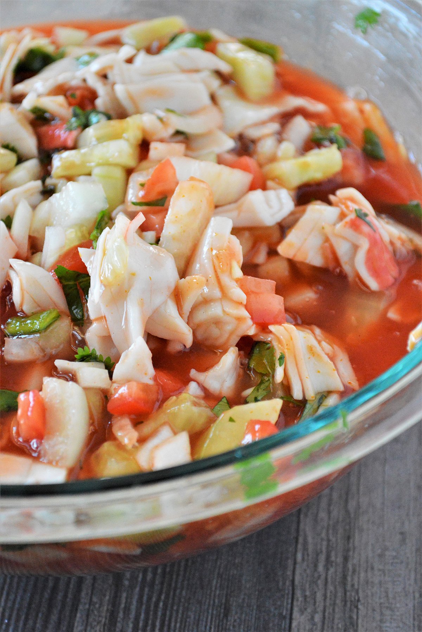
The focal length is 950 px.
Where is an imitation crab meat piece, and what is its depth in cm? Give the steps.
Position in the image: (133, 287)
Opposite edges: (109, 229), (166, 338)
Apparent size = sqrt((166 - 109)^2 + (338 - 229)^2) = 123 px
Real size: about 4.0 cm
Distance = focal length * real size / apparent size = 950 * 4.0 / 123 = 30.9 cm
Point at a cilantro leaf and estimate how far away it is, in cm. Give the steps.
Position in the image: (73, 290)
Opposite edges: (63, 265), (81, 325)
Apparent size = sqrt((81 - 63)^2 + (325 - 265)^2) = 63 px
Real size: about 2.1 cm
Distance = focal length * real size / apparent size = 950 * 2.1 / 63 = 31.7 cm
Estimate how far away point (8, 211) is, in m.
0.35
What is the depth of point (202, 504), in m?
0.26
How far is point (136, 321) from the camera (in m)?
0.30
